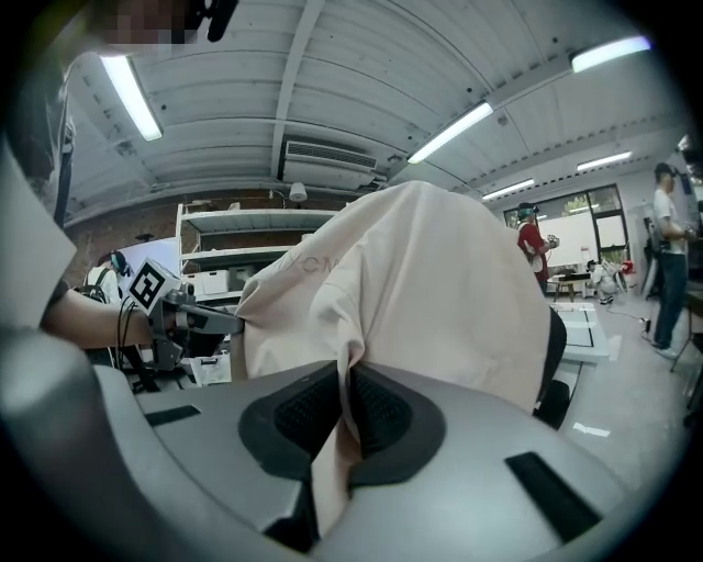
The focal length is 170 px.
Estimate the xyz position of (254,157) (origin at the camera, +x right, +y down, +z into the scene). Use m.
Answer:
(-1.424, -1.792, 1.940)

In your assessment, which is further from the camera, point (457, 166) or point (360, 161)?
point (457, 166)

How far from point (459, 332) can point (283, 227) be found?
254.6cm

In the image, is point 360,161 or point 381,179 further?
point 381,179

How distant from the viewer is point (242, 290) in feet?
4.999

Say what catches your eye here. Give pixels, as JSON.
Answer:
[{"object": "cloth", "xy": [339, 422]}]

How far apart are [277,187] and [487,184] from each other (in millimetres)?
4269

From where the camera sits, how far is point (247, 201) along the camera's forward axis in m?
2.169

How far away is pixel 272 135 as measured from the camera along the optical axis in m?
1.639

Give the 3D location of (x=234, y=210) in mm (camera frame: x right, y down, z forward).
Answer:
(-1276, -750, 1540)

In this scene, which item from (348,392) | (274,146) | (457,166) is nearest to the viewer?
(348,392)

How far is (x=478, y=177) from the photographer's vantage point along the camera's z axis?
2855 millimetres

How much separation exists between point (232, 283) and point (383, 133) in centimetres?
266.5

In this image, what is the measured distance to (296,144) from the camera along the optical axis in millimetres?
1634

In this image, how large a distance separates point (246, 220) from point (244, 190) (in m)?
0.855

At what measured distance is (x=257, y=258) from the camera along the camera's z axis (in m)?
2.028

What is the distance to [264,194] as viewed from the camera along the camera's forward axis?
89.54 inches

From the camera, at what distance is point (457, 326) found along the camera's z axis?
11.9 centimetres
